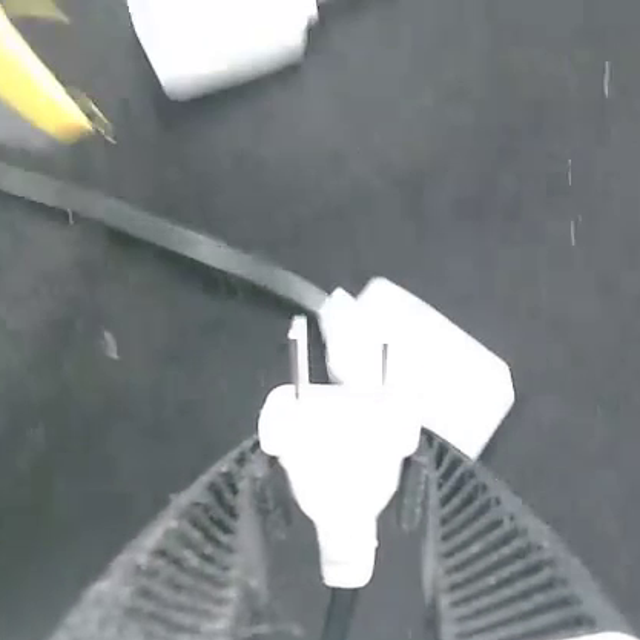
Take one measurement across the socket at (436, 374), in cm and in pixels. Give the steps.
Real size ≈ 6.1 cm
Endpoints: (322, 306), (504, 415)
Apparent size = sqrt((504 - 322)^2 + (415 - 306)^2) = 212 px
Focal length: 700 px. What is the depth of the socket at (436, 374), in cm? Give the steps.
Depth = focal length * real size / apparent size = 700 * 6.1 / 212 = 20.1 cm
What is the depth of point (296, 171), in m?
0.225
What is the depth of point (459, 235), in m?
0.231
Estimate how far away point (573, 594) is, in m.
0.087
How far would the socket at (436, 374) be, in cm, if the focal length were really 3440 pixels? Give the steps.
Depth = focal length * real size / apparent size = 3440 * 6.1 / 212 = 99.0 cm
